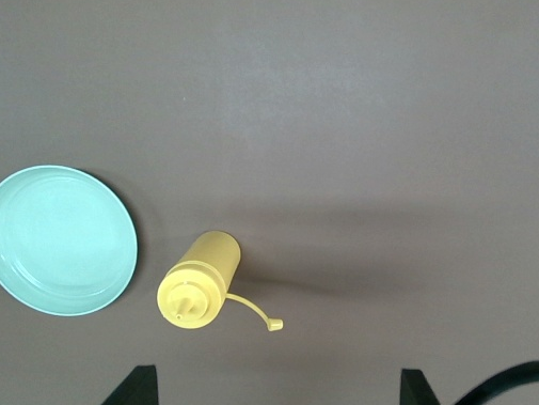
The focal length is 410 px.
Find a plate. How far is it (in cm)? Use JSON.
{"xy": [57, 233], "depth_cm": 54.3}
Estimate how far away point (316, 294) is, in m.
0.568
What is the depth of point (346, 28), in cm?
49.5
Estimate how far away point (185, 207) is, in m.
0.541
